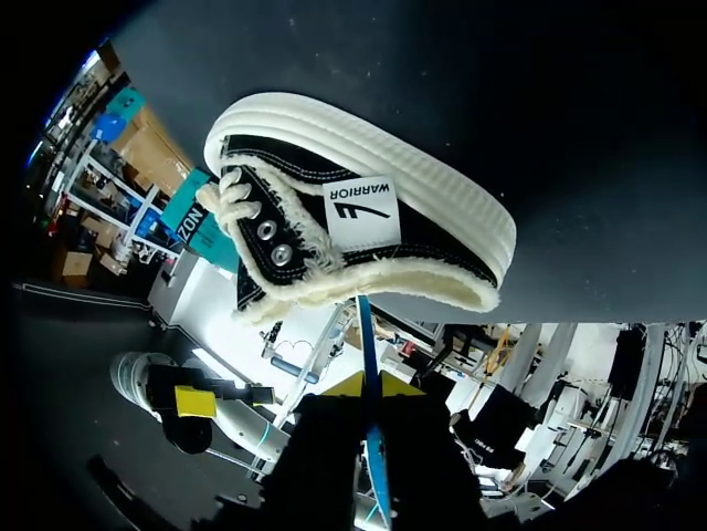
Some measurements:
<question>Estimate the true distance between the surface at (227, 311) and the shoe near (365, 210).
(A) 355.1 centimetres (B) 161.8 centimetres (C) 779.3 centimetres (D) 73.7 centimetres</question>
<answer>A</answer>
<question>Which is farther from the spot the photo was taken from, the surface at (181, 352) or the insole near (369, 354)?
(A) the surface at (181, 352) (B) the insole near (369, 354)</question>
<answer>A</answer>
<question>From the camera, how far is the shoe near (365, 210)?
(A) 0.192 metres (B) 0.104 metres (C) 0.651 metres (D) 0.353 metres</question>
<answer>B</answer>
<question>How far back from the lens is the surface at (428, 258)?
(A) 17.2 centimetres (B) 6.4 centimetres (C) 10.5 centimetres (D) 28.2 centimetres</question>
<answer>C</answer>
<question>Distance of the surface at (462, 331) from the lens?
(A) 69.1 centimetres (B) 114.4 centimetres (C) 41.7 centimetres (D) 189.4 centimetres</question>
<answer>D</answer>
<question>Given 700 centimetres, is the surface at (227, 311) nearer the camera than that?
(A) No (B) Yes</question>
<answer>B</answer>
